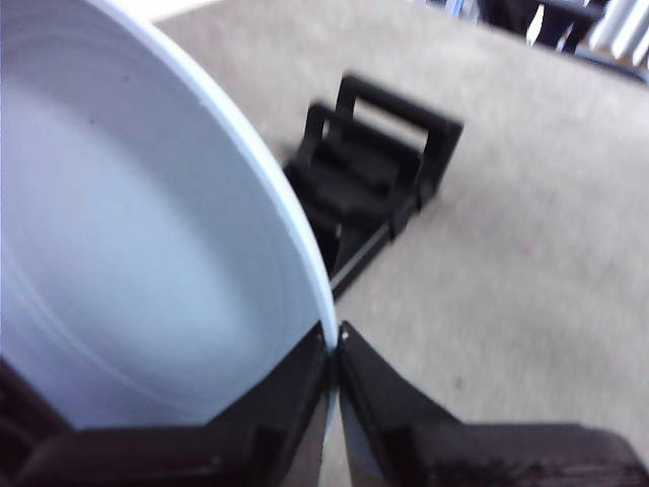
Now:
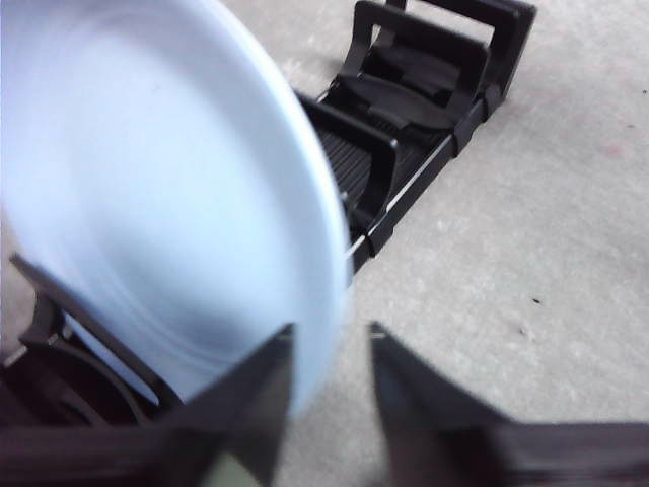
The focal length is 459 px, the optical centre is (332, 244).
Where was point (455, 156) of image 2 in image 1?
[391, 243]
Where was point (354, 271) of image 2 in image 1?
hidden
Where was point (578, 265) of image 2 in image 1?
[495, 351]
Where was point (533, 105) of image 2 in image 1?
[459, 203]
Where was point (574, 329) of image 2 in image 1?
[491, 412]
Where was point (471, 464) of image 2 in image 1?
on the gripper
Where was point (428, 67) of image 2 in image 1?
[370, 162]
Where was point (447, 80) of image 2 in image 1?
[387, 175]
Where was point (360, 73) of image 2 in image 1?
[311, 162]
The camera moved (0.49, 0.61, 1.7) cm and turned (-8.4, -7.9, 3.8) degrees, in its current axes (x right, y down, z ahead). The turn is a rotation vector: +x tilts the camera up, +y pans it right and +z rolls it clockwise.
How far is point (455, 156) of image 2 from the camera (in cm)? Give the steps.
Match in image 1: (391, 243)
Lens distortion: small
With the camera's turn undone = (391, 243) rotated by (8.4, 7.9, -3.8) degrees = (456, 168)
Disparity in y = 168 - 156 = 12 px
Pixels from centre = 168 - 244 = -76 px
Depth = (focal length · move down - pixels from centre · move ahead) / disparity = (459 · 0.61 - (-76) · 1.7) / 12 = (279.99 - (-129.2)) / 12 = 409.19 / 12 = 34.1 cm
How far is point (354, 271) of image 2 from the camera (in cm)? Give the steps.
Match in image 1: hidden, so can't triangulate
Estimated depth ≈ 29.2 cm
